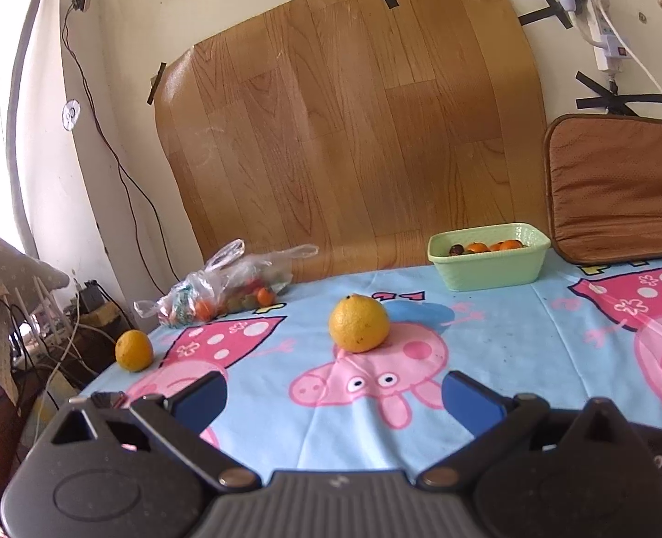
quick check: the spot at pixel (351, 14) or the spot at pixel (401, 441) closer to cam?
The spot at pixel (401, 441)
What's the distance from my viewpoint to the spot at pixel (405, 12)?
459mm
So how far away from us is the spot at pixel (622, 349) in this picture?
221mm
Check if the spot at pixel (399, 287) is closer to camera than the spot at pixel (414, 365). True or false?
False
